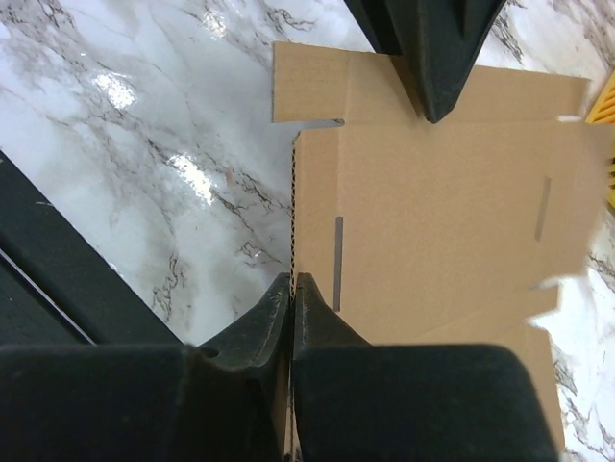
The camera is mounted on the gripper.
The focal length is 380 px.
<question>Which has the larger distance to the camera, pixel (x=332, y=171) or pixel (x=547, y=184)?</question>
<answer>Pixel (x=547, y=184).</answer>
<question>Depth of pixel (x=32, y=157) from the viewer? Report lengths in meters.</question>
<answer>0.215 m.</answer>
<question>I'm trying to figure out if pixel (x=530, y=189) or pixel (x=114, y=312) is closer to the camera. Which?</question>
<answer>Pixel (x=114, y=312).</answer>
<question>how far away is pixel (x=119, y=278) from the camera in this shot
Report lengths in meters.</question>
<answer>0.226 m.</answer>
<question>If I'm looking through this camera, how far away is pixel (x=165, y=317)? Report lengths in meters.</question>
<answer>0.231 m.</answer>
